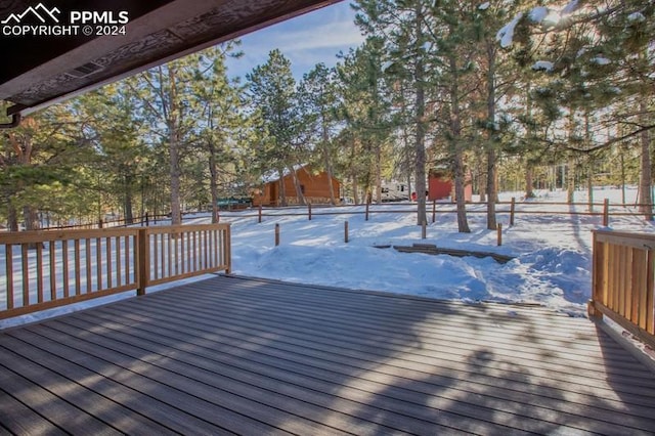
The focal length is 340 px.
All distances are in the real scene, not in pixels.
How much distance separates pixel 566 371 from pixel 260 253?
686 centimetres

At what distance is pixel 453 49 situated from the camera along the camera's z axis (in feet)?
25.6

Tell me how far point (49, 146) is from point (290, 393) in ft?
37.3

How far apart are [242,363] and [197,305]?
68.8 inches

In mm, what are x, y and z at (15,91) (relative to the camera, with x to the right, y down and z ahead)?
(-2916, -1183, 3150)

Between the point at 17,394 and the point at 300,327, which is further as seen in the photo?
the point at 300,327

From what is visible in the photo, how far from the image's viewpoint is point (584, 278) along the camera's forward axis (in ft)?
19.0

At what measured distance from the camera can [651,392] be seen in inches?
80.4

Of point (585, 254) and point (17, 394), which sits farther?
point (585, 254)

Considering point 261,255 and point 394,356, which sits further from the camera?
point 261,255

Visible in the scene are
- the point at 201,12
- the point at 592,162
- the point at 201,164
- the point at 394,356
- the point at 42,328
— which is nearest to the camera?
the point at 201,12

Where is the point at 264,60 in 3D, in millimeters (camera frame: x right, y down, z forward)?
(-3882, -9690, 20766)

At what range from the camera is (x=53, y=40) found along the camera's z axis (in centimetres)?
242

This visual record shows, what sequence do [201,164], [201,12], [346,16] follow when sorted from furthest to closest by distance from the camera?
[201,164] > [346,16] > [201,12]

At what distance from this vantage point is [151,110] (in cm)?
1127

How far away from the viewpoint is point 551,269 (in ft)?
21.1

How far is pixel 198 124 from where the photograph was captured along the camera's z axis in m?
11.4

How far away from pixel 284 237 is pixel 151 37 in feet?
31.9

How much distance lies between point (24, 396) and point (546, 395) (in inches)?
123

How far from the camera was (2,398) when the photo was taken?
78.7 inches

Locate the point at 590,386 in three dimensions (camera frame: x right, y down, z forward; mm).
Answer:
(1645, 1055, 2109)

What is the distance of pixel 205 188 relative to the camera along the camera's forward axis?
15031 mm

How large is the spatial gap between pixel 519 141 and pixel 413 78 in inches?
181
